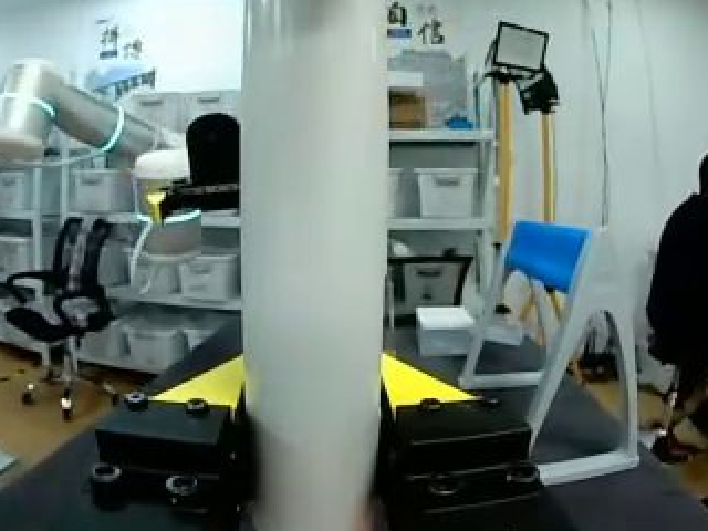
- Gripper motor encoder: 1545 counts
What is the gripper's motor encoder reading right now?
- The gripper motor encoder reads 1545 counts.
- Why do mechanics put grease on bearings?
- Grease reduces friction and wear between the moving parts and helps keep out dirt and moisture.
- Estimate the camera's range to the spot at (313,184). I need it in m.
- ~0.07 m
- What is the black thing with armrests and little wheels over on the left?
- It is an office swivel chair.
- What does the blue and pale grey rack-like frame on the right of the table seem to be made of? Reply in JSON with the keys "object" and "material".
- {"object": "blue and pale grey frame", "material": "plastic"}
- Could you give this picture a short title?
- Robot gripper in a workshop
